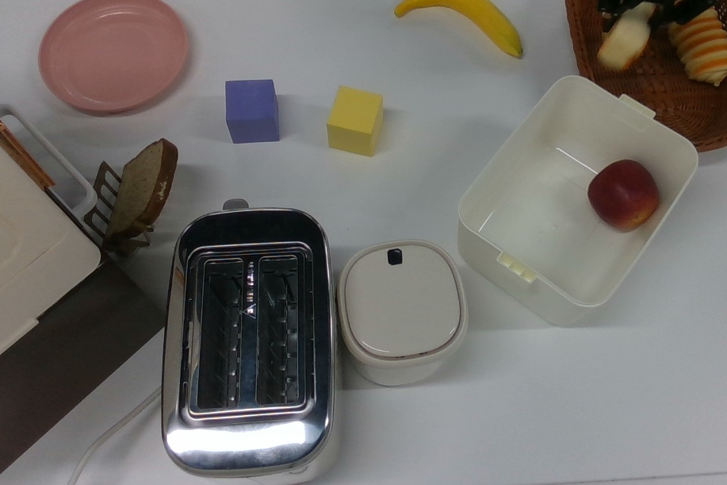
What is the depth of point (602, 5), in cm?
85.1
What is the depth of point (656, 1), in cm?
83.1
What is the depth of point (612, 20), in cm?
87.7
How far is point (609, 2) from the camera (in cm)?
85.3
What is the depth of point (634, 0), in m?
0.827
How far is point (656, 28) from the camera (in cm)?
88.3
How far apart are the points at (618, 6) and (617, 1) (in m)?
0.015
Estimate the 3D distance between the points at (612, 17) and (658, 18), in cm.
5.6
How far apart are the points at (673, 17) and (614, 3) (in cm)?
7.6
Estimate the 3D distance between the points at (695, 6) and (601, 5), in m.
0.107
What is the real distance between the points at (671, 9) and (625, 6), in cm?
5.2
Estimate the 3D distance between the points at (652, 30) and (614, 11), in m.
0.066
